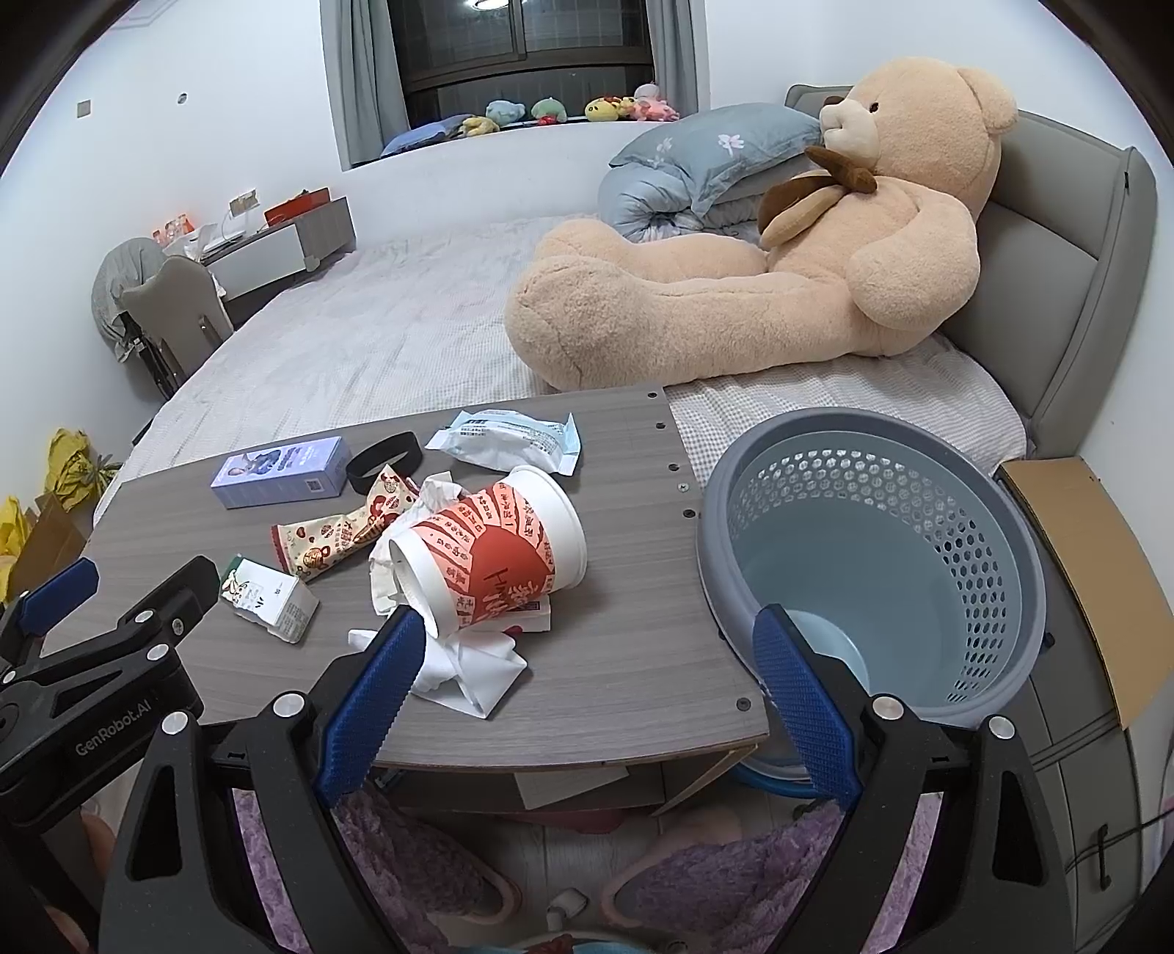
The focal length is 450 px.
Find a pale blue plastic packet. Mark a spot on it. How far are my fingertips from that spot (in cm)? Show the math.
Where the fingertips would meet: pixel (593, 625), depth ≈ 12.9 cm
Pale blue plastic packet: pixel (507, 436), depth ≈ 31.6 cm
Ahead = object depth - fingertip depth = 31.6 - 12.9 = 18.7 cm
Right of the fingertips ≈ -6.0 cm
Down from the fingertips ≈ -8.3 cm
Distance = sqrt(ahead^2 + right^2 + down^2) = sqrt(18.7^2 + (-6.0)^2 + (-8.3)^2) = 21.3 cm
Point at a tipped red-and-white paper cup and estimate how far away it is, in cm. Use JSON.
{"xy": [499, 551], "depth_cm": 19.8}
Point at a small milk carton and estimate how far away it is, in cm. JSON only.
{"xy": [271, 599], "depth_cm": 23.3}
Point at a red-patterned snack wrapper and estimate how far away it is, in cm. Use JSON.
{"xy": [338, 535], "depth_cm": 27.9}
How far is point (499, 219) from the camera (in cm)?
152.0
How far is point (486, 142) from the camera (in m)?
1.29
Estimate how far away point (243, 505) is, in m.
0.34
